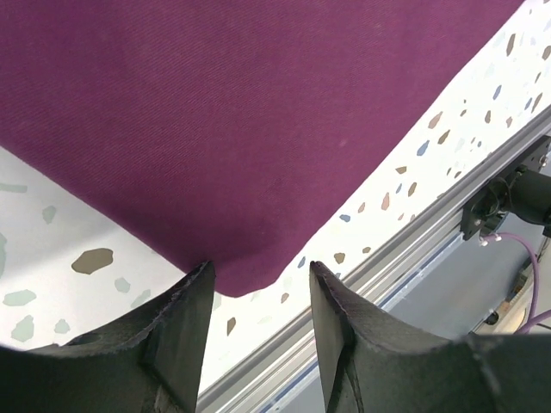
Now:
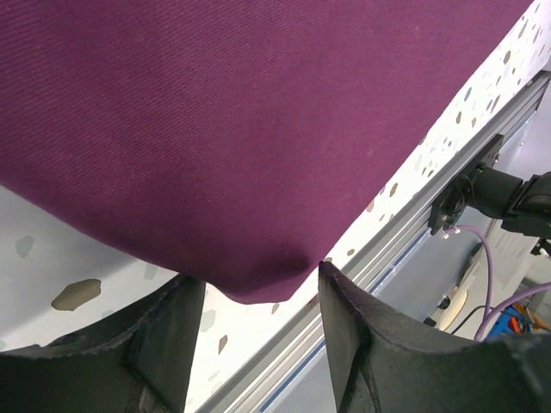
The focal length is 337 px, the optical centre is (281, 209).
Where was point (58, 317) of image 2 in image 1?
[77, 277]
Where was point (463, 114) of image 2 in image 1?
[494, 112]
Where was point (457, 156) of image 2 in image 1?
[493, 158]
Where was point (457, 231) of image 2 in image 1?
[498, 238]
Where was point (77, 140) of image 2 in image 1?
[68, 120]
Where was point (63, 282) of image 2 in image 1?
[80, 249]
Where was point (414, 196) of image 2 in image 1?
[441, 199]
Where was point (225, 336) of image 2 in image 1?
[233, 318]
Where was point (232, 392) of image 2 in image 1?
[244, 377]
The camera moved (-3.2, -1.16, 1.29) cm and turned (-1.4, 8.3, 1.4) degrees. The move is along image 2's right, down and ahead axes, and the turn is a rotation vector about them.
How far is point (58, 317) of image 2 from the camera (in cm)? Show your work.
In image 1: (77, 277)
Lens distortion: small
Corrected for the turn = (77, 277) rotated by (1.4, -8.3, -1.4) degrees = (7, 281)
Shift in x = 7 − 58 = -51 px
Pixels from centre = 7 − 281 = -274 px
Depth = (focal length × move right − pixels from centre × move ahead) / shift = (337 × (-3.2) − (-274) × 1.29) / (-51) = (-1078.4 − (-353.46)) / (-51) = -724.94 / (-51) = 14.2 cm
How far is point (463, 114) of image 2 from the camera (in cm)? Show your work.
In image 1: (494, 112)
Lens distortion: small
Corrected for the turn = (494, 112) rotated by (1.4, -8.3, -1.4) degrees = (430, 106)
Shift in x = 430 − 463 = -33 px
Pixels from centre = 430 − 281 = 149 px
Depth = (focal length × move right − pixels from centre × move ahead) / shift = (337 × (-3.2) − 149 × 1.29) / (-33) = (-1078.4 − 192.21) / (-33) = -1270.61 / (-33) = 38.5 cm
